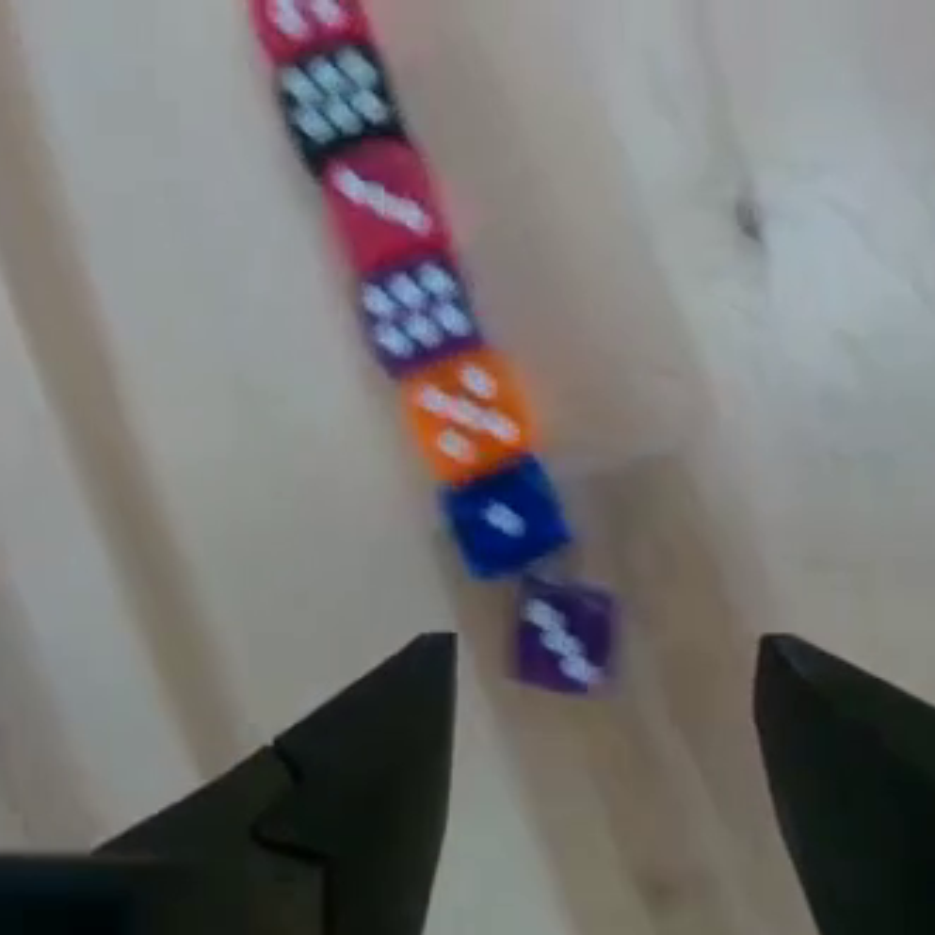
The camera's distance to the tiny blue-purple die at pixel (416, 309) comes out to 11 centimetres.
